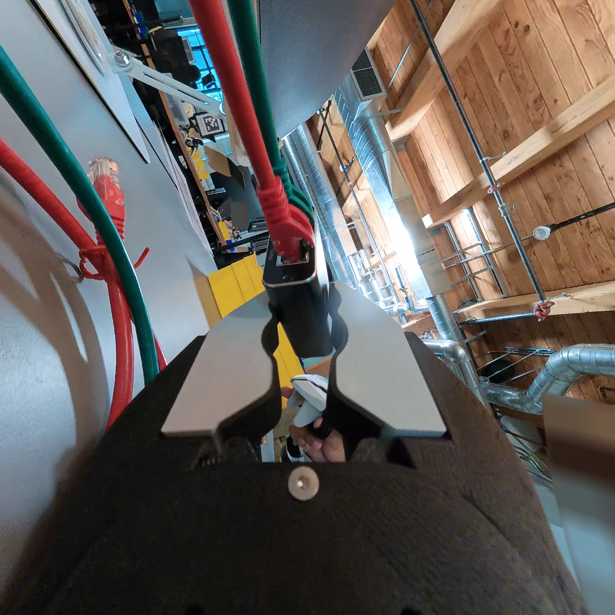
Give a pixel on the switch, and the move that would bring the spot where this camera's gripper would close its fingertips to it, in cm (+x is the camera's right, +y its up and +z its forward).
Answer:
[299, 309], offset (-0.2, -1.0, -3.7)

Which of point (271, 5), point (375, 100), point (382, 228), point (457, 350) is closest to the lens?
point (271, 5)

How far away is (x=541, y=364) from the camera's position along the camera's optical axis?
2.865 meters

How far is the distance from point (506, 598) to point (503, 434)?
0.107ft

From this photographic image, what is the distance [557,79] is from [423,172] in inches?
60.15

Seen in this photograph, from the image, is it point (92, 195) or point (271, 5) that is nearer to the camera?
point (92, 195)

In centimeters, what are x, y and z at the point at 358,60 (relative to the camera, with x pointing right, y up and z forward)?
(55.6, 269.1, 280.6)

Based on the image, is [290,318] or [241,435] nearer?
[241,435]

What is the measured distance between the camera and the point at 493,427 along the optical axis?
6.3cm

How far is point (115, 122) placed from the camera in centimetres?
26.5

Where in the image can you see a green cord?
(296, 193)

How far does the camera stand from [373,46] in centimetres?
344.9

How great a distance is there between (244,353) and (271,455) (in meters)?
0.368

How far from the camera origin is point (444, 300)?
291.5cm

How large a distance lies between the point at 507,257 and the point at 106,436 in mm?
3550

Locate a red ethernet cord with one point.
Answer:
(282, 213)

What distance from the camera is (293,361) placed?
503 millimetres

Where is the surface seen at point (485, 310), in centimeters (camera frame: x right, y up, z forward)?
(196.3, -3.0, 285.1)

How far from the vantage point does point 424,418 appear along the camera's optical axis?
6.6cm

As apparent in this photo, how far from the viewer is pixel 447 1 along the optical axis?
2435mm
